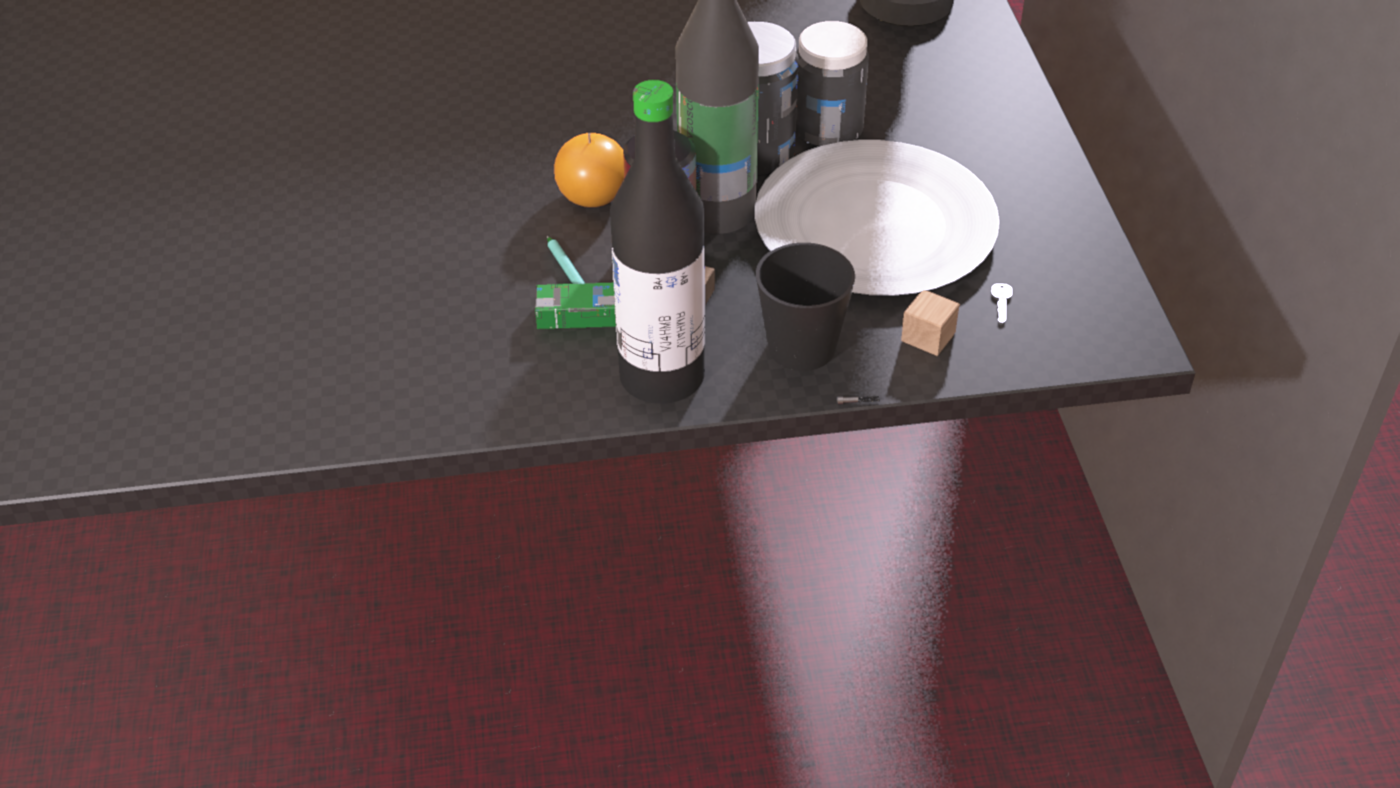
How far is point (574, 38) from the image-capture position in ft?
6.067

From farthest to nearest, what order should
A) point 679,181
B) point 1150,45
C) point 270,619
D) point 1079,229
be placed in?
point 270,619 > point 1150,45 > point 1079,229 > point 679,181

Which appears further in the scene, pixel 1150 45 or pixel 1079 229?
pixel 1150 45

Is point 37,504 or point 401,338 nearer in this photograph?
point 37,504

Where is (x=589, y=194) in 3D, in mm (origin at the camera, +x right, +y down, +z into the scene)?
(-107, -193, 1603)

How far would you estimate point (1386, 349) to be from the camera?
1486 millimetres

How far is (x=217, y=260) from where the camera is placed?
158.8cm

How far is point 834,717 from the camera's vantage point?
2075mm

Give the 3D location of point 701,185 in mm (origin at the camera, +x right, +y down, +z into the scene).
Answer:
(1, -198, 1573)

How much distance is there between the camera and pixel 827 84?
1644 millimetres

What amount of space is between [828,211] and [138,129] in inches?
28.65

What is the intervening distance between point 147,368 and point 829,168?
680mm

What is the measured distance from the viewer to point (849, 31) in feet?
5.439

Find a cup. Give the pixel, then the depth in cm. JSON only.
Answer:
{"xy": [804, 285], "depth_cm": 149.0}

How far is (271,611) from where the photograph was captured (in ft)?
7.205

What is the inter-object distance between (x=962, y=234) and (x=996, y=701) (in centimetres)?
74.4

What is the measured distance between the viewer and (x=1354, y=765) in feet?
6.632

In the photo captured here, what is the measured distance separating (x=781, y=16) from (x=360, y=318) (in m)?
0.643

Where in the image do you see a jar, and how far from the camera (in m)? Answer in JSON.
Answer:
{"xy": [831, 83], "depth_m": 1.643}
